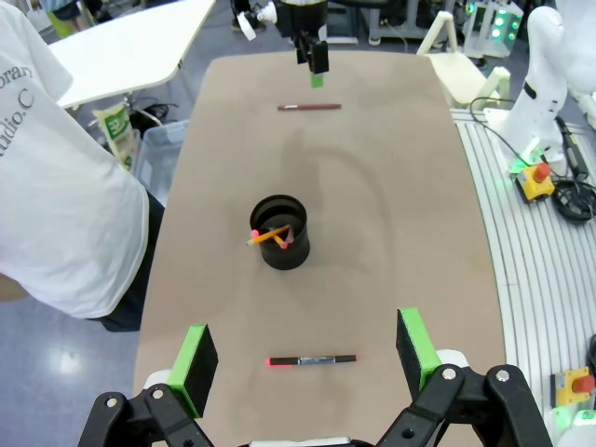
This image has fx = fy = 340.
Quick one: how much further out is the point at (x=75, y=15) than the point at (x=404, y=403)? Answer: 129.0 centimeters.
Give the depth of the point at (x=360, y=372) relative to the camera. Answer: 46.7 centimeters.
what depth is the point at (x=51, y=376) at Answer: 135.0 centimeters.
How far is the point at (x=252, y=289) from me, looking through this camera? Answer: 53.9 centimeters.
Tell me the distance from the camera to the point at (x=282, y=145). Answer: 67.2 centimeters.
